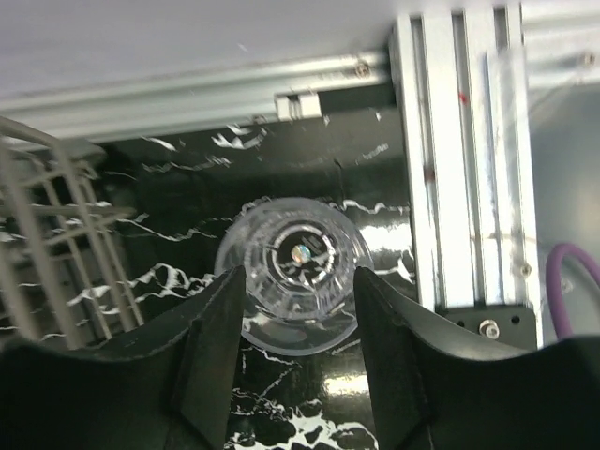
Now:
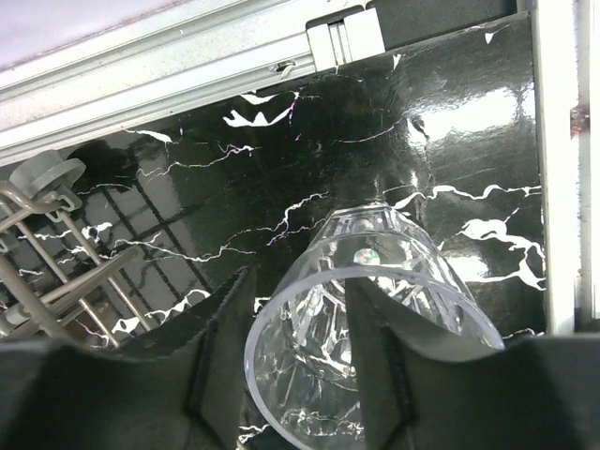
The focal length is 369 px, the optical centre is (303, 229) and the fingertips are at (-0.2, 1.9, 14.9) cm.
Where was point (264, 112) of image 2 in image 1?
[242, 140]
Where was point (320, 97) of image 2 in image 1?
[278, 136]
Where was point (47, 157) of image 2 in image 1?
[83, 141]
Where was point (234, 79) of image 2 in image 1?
[225, 119]
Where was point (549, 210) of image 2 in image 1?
[416, 228]
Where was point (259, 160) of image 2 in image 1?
[232, 170]
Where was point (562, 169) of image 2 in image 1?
[422, 201]
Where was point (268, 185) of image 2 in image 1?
[235, 187]
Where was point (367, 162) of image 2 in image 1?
[303, 179]
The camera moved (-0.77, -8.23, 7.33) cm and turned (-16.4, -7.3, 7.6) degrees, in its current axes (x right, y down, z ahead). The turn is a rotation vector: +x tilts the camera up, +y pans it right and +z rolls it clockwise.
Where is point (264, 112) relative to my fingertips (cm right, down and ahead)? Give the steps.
In image 1: (242, 140)
Lens distortion: small
With the camera's turn undone = (242, 140) rotated by (16.4, 7.3, -7.6) degrees = (266, 26)
Parallax in y = 26 − 112 = -86 px
Pixels from centre = 26 − 229 = -203 px
Depth = (focal length × move down − pixels from centre × move ahead) / parallax = (369 × (-8.23) − (-203) × 7.33) / (-86) = (-3036.87 − (-1487.99)) / (-86) = -1548.88 / (-86) = 18.0 cm
Right of the camera = (x − centre x) × depth / focal length = (264 − 303) × 18.0 / 369 = -1.9 cm
Down from the camera = (y − centre y) × depth / focal length = (112 − 229) × 18.0 / 369 = -5.7 cm
From the fingertips = (right, down, depth) − fingertips = (-1.9, -5.7, 18.0) − (-0.2, 1.9, 14.9) = (-1.7, -7.6, 3.1) cm
Would the fingertips close on that exact spot? no
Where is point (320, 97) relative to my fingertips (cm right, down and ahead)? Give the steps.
In image 1: (278, 136)
Lens distortion: small
With the camera's turn undone = (278, 136) rotated by (16.4, 7.3, -7.6) degrees = (304, 14)
Parallax in y = 14 − 97 = -83 px
Pixels from centre = 14 − 229 = -215 px
Depth = (focal length × move down − pixels from centre × move ahead) / parallax = (369 × (-8.23) − (-215) × 7.33) / (-83) = (-3036.87 − (-1575.95)) / (-83) = -1460.92 / (-83) = 17.6 cm
Right of the camera = (x − centre x) × depth / focal length = (320 − 303) × 17.6 / 369 = 0.8 cm
Down from the camera = (y − centre y) × depth / focal length = (97 − 229) × 17.6 / 369 = -6.3 cm
From the fingertips = (right, down, depth) − fingertips = (0.8, -6.3, 17.6) − (-0.2, 1.9, 14.9) = (1.0, -8.2, 2.7) cm
Would the fingertips close on that exact spot? no
